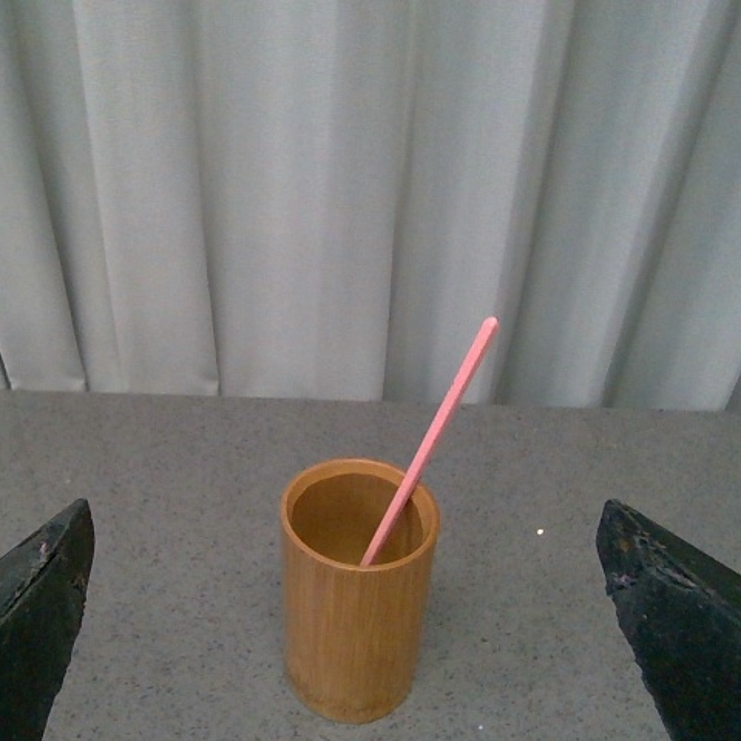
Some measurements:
TCP lateral offset to the cup - right: 2.6 cm
the cup depth along approach from the jaw tips - 12.6 cm
